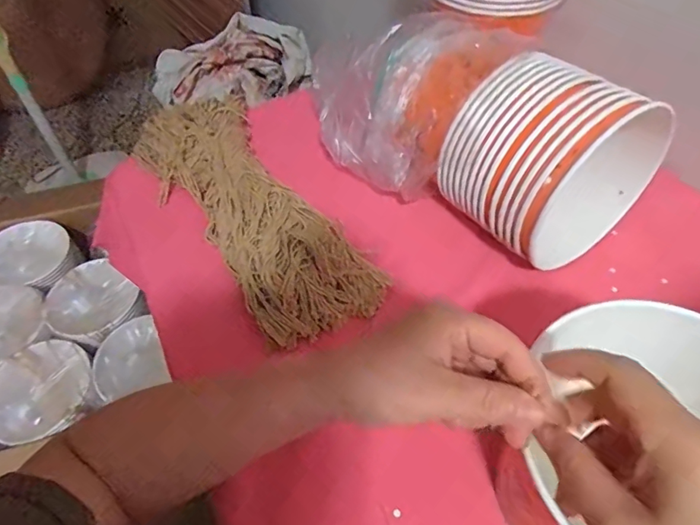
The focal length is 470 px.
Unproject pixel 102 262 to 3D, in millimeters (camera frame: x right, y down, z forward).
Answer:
(-467, -1, 861)

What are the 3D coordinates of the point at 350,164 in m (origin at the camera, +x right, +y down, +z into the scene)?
(0.000, -0.109, 0.519)

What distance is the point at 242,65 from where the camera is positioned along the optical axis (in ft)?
3.494

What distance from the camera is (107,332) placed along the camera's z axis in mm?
780

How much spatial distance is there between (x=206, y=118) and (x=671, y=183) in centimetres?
51.7

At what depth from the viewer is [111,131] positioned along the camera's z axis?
6.356 ft

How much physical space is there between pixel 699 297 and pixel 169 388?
0.501 metres

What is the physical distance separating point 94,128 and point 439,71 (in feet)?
6.198

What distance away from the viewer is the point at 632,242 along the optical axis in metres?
0.501

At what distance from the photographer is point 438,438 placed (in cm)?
37.4

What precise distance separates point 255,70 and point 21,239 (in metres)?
0.620

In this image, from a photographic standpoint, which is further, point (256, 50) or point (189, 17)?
point (189, 17)

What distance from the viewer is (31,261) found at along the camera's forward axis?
2.879 feet

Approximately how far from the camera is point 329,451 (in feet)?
1.193

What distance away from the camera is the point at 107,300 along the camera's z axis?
83.1 centimetres

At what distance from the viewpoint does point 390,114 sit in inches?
18.84

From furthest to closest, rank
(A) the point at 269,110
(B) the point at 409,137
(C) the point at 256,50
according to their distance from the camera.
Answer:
(C) the point at 256,50 > (A) the point at 269,110 > (B) the point at 409,137

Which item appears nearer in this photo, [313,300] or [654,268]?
[313,300]

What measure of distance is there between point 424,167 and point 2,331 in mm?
769

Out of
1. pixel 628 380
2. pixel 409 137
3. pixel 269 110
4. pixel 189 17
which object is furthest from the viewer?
pixel 189 17

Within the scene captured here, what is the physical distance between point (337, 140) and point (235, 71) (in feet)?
2.203

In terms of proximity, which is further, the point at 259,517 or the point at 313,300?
the point at 313,300

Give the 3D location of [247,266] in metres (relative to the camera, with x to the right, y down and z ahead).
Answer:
(-0.098, 0.004, 0.445)
